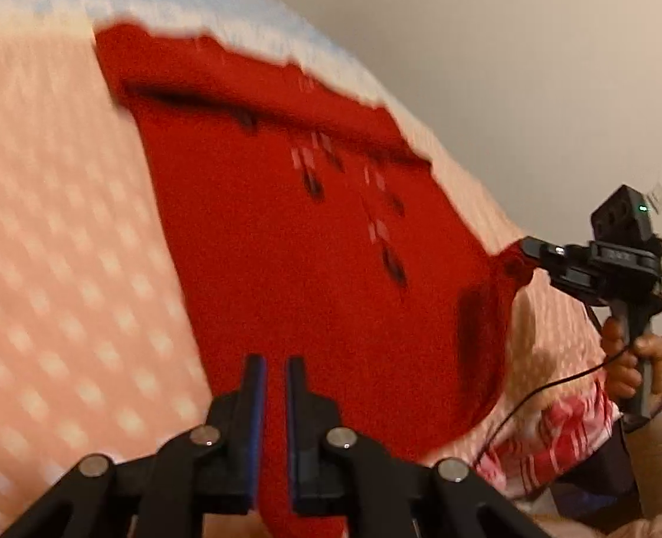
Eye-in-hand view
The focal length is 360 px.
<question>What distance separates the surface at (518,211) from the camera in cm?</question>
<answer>131.1 cm</answer>
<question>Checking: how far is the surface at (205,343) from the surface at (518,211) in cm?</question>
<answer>144.9 cm</answer>
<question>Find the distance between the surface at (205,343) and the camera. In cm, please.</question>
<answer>14.6 cm</answer>
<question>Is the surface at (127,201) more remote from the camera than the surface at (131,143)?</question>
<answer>nope</answer>
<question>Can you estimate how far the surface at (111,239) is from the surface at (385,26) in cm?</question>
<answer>187.7 cm</answer>
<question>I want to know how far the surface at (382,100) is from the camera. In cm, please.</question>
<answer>63.4 cm</answer>
